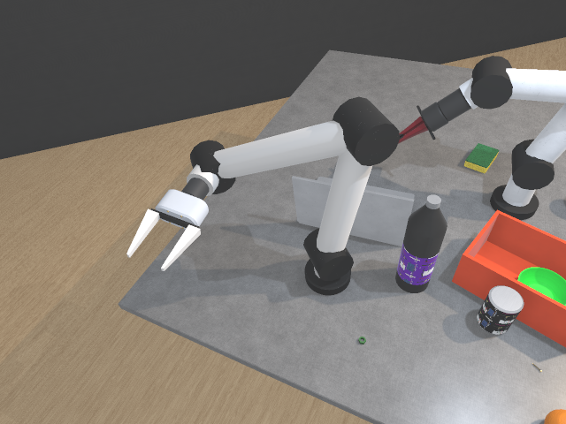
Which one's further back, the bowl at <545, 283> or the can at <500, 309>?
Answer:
The bowl.
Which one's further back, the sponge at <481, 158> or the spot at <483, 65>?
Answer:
The sponge at <481, 158>.
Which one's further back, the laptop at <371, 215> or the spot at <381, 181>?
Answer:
The spot at <381, 181>.
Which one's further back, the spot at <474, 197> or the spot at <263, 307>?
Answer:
The spot at <474, 197>.
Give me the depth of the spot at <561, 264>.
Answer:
104.4 cm.
